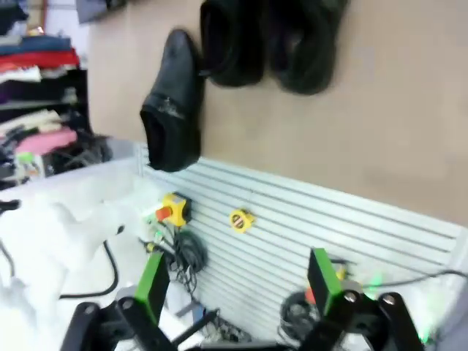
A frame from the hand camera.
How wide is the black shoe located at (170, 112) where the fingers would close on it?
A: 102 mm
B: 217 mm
A

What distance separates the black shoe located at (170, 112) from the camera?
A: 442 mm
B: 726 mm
A

